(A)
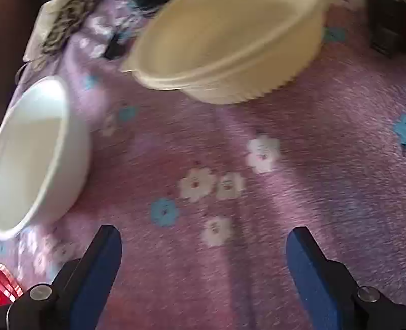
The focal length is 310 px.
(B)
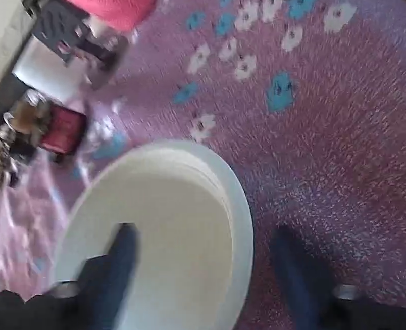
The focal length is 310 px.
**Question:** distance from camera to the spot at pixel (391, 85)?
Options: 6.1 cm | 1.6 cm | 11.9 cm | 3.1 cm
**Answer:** 11.9 cm

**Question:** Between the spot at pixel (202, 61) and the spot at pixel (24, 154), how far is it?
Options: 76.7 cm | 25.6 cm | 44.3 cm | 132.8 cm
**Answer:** 44.3 cm

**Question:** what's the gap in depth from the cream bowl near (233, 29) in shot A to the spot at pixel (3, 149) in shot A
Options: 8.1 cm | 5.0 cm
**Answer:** 5.0 cm

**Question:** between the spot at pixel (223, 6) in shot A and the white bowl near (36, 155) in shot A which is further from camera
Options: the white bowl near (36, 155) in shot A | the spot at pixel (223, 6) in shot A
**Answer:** the white bowl near (36, 155) in shot A

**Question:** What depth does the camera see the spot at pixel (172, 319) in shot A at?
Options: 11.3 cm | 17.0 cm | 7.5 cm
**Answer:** 17.0 cm

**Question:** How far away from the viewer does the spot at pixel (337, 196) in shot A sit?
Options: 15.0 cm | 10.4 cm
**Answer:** 15.0 cm

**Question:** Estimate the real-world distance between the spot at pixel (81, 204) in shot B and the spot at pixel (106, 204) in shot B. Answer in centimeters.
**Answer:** 1.8 cm.

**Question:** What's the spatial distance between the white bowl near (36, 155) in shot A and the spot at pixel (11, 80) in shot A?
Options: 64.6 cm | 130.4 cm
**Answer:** 130.4 cm

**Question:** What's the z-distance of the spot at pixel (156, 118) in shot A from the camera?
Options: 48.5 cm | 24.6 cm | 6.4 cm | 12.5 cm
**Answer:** 24.6 cm

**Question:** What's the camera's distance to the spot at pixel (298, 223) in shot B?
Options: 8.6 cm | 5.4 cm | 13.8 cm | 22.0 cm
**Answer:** 13.8 cm

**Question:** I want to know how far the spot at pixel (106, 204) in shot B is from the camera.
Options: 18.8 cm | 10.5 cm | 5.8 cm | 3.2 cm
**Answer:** 18.8 cm

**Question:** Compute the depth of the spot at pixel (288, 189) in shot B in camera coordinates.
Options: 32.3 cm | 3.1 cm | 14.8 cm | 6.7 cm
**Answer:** 14.8 cm

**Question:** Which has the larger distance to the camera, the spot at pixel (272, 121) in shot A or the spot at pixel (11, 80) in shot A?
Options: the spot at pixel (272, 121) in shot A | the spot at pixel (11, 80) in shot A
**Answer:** the spot at pixel (11, 80) in shot A

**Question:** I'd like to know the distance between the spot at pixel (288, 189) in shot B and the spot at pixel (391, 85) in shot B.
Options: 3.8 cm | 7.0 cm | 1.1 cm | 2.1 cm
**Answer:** 7.0 cm

